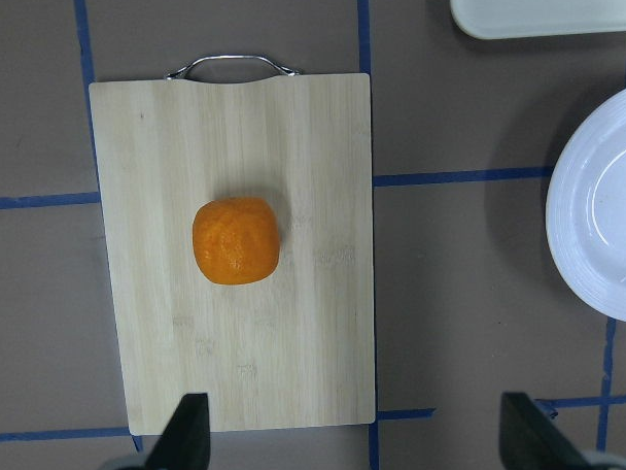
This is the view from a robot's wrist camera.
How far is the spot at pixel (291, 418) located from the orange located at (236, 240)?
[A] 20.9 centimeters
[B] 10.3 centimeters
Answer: [A]
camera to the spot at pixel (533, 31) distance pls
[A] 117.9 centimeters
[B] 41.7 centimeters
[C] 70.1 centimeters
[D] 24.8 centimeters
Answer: [B]
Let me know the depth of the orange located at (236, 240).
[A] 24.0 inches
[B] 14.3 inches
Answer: [B]
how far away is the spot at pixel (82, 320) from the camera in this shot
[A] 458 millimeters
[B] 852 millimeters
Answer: [A]
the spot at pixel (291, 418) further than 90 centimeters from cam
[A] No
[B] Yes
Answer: [A]
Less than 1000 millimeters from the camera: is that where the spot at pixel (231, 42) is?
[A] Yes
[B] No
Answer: [A]
